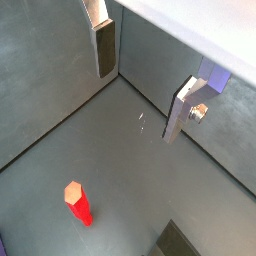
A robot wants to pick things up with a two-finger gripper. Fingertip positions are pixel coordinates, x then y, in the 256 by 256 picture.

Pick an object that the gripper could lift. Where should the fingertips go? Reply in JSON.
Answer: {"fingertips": [[64, 218], [92, 189]]}

